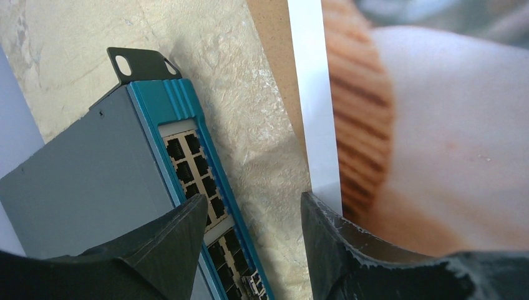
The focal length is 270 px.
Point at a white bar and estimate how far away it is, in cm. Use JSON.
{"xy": [314, 99], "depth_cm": 13.3}
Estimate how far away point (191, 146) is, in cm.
16.2
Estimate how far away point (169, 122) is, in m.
0.15
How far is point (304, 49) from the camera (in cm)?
13.0
